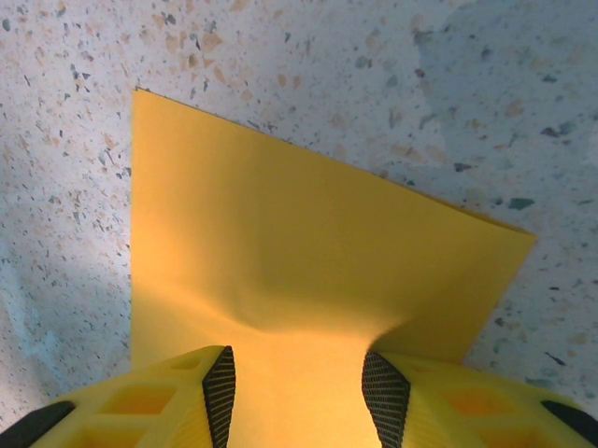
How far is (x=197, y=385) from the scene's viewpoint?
69 mm

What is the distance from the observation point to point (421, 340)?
0.267 feet

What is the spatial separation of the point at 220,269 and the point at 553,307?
76 millimetres

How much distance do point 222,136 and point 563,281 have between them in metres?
0.075

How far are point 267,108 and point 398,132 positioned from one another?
28mm

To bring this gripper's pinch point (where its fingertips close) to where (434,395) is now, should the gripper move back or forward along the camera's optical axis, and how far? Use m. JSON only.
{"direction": "back", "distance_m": 0.028}

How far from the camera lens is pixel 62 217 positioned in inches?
4.86

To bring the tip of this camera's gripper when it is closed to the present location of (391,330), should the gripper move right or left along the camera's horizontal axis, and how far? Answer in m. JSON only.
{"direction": "right", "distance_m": 0.020}

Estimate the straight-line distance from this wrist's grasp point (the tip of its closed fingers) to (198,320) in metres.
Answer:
0.038

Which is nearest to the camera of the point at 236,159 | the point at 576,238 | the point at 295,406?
the point at 576,238

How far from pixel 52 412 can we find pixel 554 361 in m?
0.092

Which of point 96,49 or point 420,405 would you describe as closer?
point 420,405

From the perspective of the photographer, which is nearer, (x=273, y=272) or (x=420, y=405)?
(x=420, y=405)

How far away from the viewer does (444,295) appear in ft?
0.249

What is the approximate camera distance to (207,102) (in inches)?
3.28

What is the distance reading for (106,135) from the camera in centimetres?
10.1

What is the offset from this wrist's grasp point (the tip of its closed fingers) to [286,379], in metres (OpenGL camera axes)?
(-0.005, -0.009, -0.011)

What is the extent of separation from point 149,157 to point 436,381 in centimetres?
8.6

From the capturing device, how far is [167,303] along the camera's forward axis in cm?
11.4

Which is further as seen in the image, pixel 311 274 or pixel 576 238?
pixel 311 274

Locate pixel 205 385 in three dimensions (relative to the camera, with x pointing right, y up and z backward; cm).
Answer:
(-1.9, -3.1, -7.1)

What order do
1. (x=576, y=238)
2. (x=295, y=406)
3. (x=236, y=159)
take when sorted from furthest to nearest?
(x=295, y=406), (x=236, y=159), (x=576, y=238)

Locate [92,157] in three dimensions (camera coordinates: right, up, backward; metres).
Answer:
(-0.061, 0.021, -0.106)

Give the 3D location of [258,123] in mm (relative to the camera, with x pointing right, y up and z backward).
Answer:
(-9, 23, -80)

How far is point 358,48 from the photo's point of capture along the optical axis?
2.60 inches

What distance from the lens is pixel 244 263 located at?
95 mm
